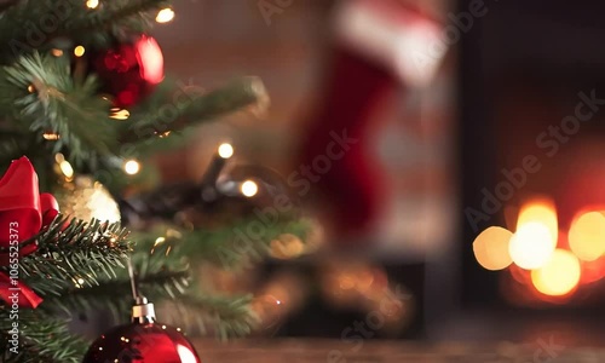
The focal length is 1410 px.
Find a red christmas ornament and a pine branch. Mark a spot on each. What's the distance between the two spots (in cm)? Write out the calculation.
Red christmas ornament: pixel (130, 70), depth: about 124.4 cm
Pine branch: pixel (191, 109), depth: about 127.4 cm
Offset across the image: about 6.1 cm
Depth offset = 127.4 - 124.4 = 3.0 cm
Straight-line distance = sqrt(offset across the image^2 + depth offset^2) = sqrt(6.1^2 + 3.0^2) = 6.8 cm
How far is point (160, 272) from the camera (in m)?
1.207
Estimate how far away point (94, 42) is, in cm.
124.6
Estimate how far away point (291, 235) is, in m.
1.362
